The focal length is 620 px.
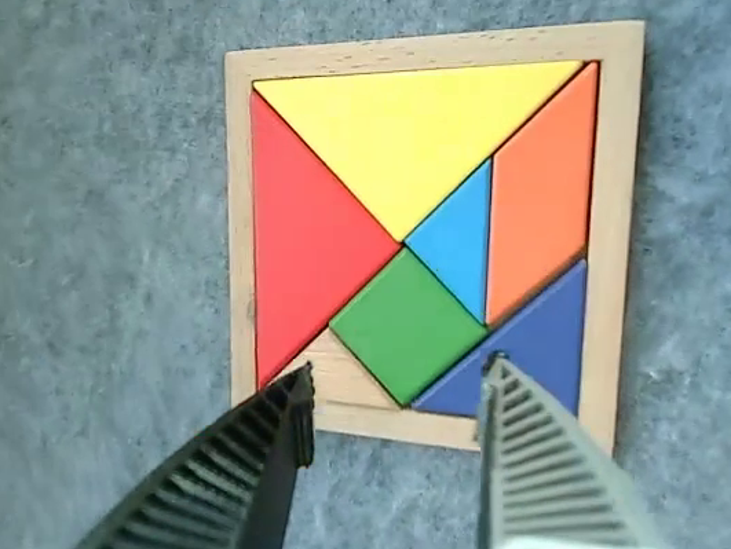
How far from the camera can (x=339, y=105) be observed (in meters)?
0.189

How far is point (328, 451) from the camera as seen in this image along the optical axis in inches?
8.50

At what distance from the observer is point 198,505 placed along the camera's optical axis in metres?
0.089

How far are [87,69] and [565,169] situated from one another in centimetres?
17.3

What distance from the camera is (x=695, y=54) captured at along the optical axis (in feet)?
0.548

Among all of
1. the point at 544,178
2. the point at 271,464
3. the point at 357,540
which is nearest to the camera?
the point at 271,464

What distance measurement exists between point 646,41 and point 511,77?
3.6 centimetres

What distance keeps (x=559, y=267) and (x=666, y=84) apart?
55 mm

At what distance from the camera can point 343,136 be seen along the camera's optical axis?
7.45 inches

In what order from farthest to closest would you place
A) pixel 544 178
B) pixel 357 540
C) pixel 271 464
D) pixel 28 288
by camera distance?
pixel 28 288 > pixel 357 540 > pixel 544 178 > pixel 271 464

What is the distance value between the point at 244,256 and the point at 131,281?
0.185ft

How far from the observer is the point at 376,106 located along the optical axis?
0.185 metres

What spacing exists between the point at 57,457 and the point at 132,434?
42 mm

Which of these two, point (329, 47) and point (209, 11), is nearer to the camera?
point (329, 47)

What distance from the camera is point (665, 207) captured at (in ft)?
0.570

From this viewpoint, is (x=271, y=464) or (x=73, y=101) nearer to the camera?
(x=271, y=464)

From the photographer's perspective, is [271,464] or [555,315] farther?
[555,315]

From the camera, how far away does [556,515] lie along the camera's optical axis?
3.27 inches

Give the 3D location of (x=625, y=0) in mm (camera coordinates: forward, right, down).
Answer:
(170, 69, -73)

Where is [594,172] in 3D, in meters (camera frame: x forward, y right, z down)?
(0.171, 0.062, -0.027)

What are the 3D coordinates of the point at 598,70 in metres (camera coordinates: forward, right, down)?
(0.167, 0.061, -0.053)

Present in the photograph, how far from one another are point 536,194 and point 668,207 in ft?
0.117

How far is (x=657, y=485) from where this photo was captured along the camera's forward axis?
0.598 ft
